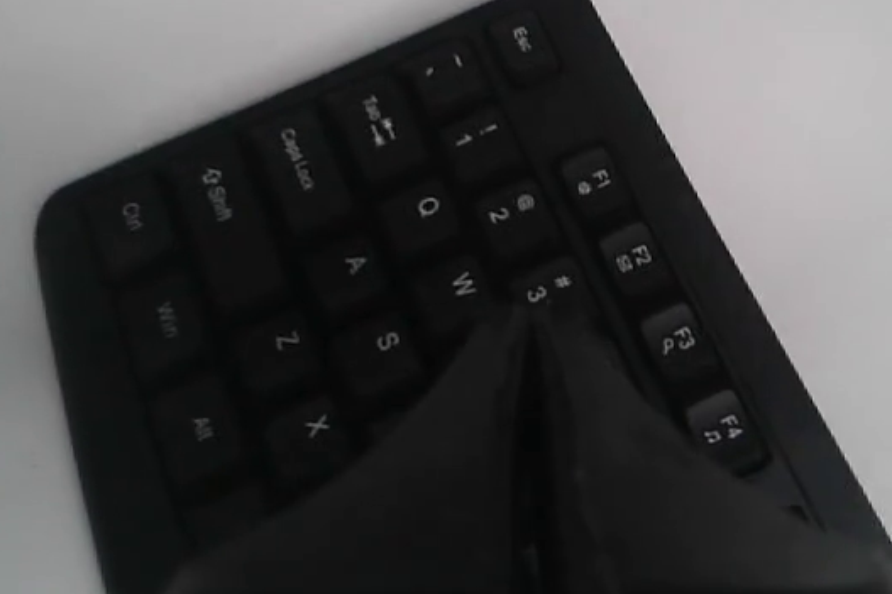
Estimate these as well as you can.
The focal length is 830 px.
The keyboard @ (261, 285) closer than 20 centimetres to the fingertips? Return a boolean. true
